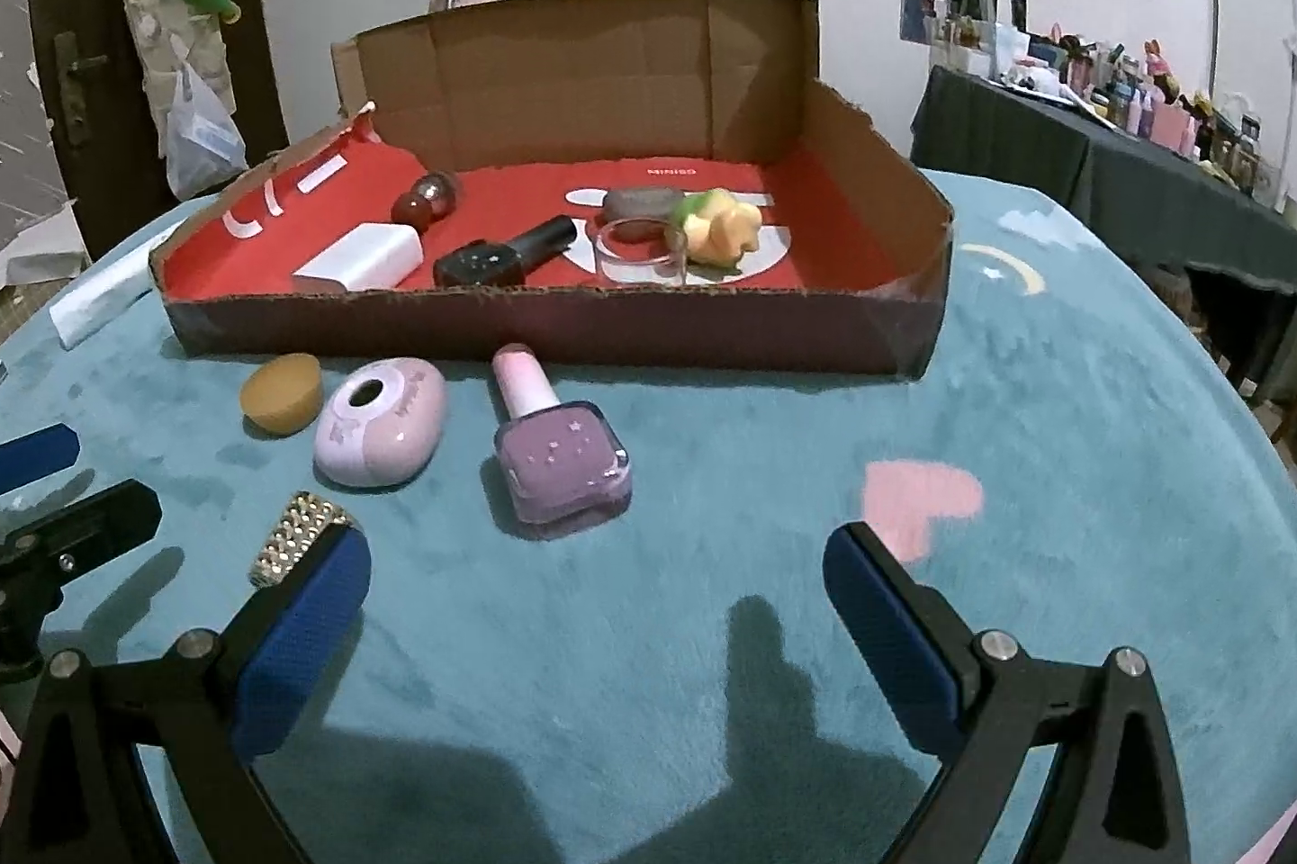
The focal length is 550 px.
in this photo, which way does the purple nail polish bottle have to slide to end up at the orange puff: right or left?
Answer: left
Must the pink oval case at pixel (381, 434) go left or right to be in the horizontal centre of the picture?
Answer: right
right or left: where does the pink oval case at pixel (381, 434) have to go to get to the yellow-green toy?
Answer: right
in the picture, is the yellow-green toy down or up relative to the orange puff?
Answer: up
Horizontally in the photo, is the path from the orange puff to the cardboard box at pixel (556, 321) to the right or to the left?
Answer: right
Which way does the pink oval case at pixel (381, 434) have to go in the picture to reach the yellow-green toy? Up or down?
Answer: up
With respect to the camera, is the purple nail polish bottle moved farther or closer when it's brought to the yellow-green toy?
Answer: farther
